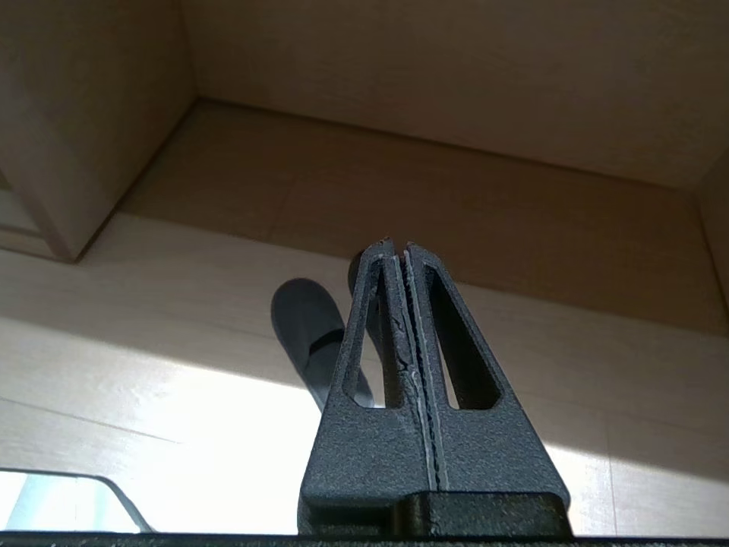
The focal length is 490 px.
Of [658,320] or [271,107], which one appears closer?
[658,320]

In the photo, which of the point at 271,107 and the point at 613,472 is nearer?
the point at 613,472

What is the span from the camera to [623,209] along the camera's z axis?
1.04 m

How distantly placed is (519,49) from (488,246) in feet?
1.24

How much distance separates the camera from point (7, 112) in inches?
25.59

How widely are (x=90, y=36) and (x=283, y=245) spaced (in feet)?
1.50

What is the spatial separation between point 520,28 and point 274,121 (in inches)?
22.16

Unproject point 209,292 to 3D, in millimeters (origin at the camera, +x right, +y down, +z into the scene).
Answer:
(-269, 33, 849)

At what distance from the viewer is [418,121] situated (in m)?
1.10

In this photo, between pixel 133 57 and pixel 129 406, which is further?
pixel 133 57

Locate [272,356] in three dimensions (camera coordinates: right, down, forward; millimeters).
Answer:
(-149, 133, 785)

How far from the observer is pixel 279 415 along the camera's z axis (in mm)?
730

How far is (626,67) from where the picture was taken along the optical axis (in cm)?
90.9

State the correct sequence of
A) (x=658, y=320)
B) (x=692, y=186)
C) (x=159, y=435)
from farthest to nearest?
(x=692, y=186)
(x=658, y=320)
(x=159, y=435)

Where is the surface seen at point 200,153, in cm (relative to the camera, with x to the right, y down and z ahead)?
(-35.7, -26.2, 106.1)

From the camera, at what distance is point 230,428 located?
0.71 meters

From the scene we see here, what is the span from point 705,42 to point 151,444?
111.8cm

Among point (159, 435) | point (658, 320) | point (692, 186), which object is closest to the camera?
point (159, 435)

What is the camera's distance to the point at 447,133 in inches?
43.54

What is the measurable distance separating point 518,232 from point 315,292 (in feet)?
1.45

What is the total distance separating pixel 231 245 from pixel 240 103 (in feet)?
1.43

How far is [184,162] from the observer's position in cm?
103.7

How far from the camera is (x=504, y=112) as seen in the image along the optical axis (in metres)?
1.04
